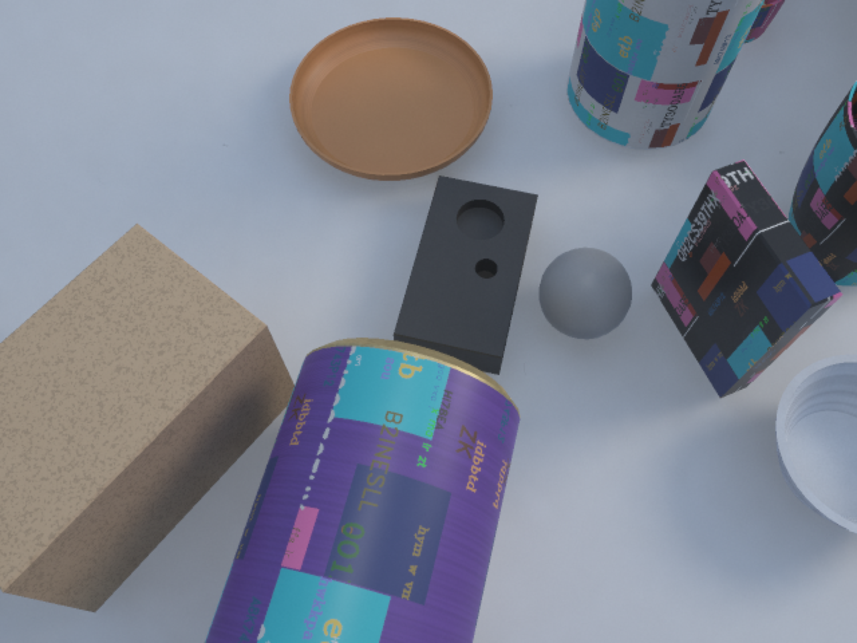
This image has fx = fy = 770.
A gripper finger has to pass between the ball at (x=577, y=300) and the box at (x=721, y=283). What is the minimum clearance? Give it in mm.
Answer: 16 mm.
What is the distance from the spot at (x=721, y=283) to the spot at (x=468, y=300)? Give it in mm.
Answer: 90 mm.
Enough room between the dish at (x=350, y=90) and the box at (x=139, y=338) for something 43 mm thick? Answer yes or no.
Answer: Yes.
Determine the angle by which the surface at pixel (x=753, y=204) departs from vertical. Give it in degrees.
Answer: 90°.
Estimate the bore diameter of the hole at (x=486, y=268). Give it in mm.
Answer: 9 mm.
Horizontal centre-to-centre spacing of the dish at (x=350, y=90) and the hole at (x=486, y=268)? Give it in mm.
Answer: 100 mm.
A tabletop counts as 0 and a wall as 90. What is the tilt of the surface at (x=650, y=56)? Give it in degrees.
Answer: 90°.
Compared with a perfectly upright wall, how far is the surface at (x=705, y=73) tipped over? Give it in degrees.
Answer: 0°.
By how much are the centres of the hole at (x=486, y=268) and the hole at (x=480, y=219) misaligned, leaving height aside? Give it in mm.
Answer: 23 mm.
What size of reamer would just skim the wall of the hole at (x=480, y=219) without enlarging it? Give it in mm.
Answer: 19 mm.
